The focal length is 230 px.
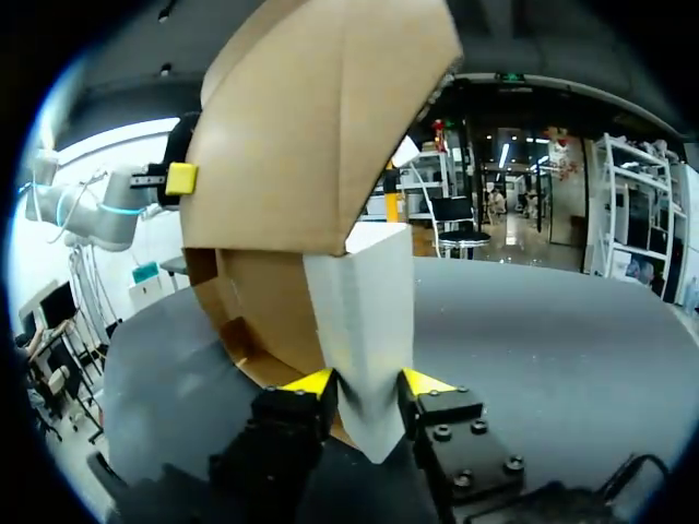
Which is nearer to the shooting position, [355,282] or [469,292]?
[355,282]

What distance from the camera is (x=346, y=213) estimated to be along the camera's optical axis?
0.067 metres

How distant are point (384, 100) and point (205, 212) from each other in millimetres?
126

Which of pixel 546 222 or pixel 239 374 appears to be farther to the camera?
pixel 546 222

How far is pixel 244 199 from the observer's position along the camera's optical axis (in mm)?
90

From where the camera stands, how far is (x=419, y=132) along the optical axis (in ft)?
7.035

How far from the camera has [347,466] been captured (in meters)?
0.112

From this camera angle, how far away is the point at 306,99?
64 mm

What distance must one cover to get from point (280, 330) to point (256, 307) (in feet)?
0.110

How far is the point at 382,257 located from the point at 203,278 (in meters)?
0.205

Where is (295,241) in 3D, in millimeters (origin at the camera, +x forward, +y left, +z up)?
(79, 25, 14)

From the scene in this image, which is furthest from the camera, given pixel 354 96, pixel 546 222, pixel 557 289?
pixel 546 222

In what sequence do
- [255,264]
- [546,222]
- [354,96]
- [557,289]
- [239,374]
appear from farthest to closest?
[546,222]
[557,289]
[239,374]
[255,264]
[354,96]

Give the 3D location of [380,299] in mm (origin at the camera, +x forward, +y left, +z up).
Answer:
(83, -6, -7)

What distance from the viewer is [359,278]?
74mm

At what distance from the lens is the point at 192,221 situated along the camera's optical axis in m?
0.132

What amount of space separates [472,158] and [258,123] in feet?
8.043

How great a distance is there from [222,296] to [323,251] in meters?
0.200

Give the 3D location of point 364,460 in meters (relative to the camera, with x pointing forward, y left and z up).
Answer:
(0.117, 0.001, -0.118)

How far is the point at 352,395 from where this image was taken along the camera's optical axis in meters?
0.098

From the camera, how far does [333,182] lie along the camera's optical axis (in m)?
0.066

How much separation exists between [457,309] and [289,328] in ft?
0.728

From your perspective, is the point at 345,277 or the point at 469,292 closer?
the point at 345,277
